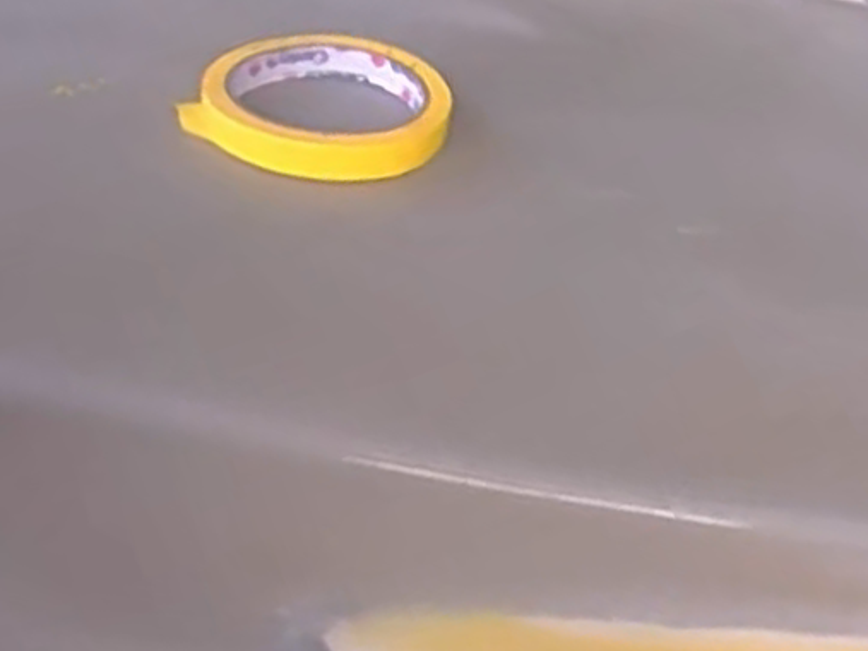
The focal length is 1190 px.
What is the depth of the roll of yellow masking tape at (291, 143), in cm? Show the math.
Edge pixels: (176, 106), (446, 137)
Actual size ≈ 10.8 cm
Size in the image = √((446 − 176)² + (137 − 106)²) = 272 px
Distance from the camera = focal length × actual size / size in the image = 1190 × 10.8 / 272 = 47.2 cm
